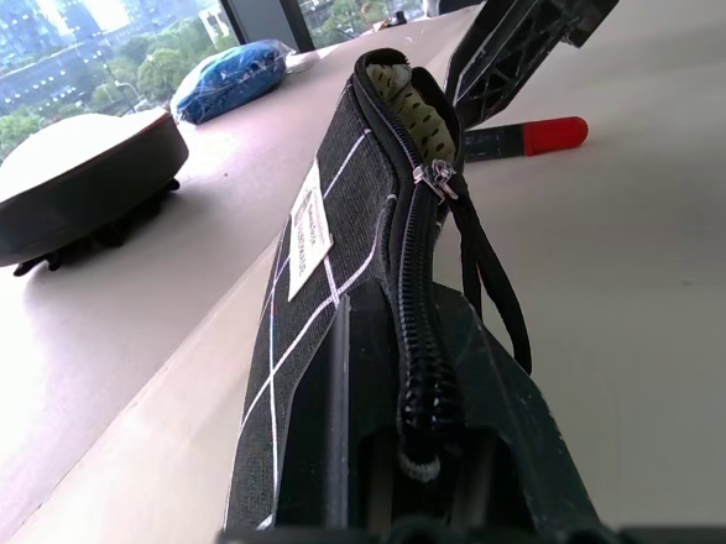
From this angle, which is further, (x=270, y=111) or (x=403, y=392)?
(x=270, y=111)

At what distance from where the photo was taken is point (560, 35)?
8.93 inches

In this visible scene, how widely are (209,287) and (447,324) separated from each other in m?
0.232

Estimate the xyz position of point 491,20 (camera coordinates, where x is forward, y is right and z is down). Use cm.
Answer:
(22.9, 6.0, -11.8)

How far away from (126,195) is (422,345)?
347mm

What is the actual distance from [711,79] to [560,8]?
0.123 m

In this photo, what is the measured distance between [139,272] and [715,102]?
356mm

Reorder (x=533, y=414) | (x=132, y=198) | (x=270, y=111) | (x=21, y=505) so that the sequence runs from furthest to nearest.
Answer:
(x=270, y=111)
(x=132, y=198)
(x=21, y=505)
(x=533, y=414)

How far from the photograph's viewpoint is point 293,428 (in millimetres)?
65

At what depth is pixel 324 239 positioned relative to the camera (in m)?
0.144

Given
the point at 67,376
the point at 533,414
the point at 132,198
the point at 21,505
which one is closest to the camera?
the point at 533,414

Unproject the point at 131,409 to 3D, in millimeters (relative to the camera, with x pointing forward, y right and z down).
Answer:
(217, -105, 63)

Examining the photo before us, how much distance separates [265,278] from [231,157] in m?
0.240

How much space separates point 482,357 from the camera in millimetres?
68

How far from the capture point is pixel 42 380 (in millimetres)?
260

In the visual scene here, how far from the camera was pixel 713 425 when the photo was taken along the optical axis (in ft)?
0.430

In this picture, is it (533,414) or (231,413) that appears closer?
(533,414)

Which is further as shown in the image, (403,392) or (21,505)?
(21,505)

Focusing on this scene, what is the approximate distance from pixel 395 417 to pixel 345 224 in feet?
0.251

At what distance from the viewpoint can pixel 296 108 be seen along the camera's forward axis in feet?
1.728

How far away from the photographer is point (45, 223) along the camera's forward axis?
1.097 ft

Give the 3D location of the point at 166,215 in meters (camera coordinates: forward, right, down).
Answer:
(0.398, -0.162, -0.046)

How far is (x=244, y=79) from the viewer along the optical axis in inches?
23.99
